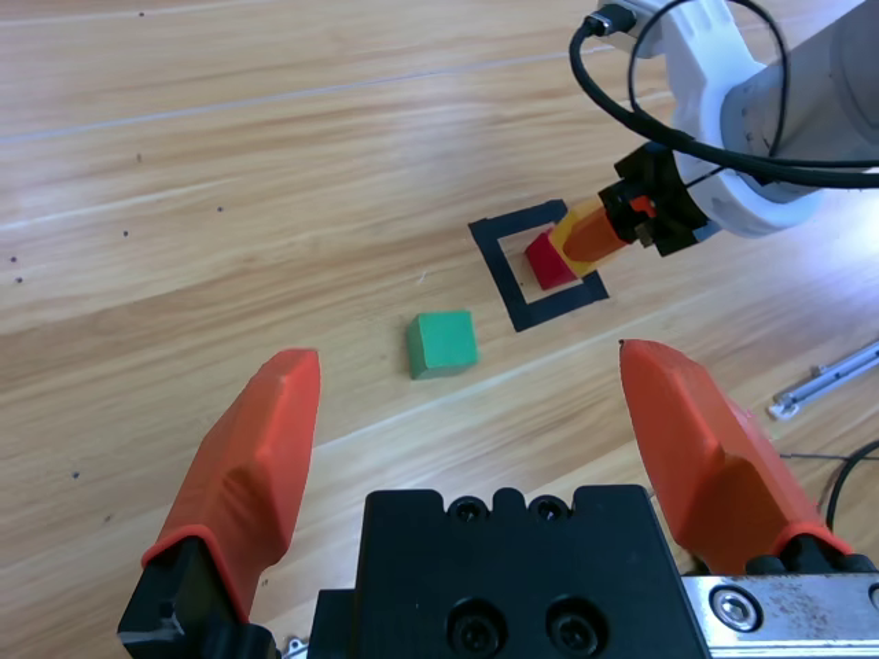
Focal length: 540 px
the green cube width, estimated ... 55mm
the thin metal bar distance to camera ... 510mm
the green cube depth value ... 383mm
